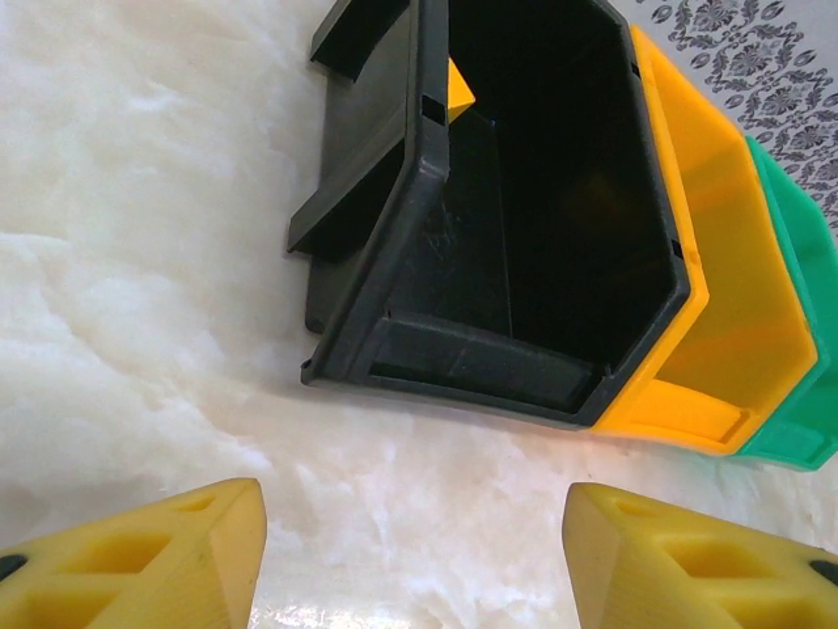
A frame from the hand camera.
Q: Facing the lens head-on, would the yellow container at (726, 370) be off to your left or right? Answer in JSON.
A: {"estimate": "left"}
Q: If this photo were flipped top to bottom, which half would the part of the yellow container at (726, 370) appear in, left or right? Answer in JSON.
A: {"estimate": "right"}
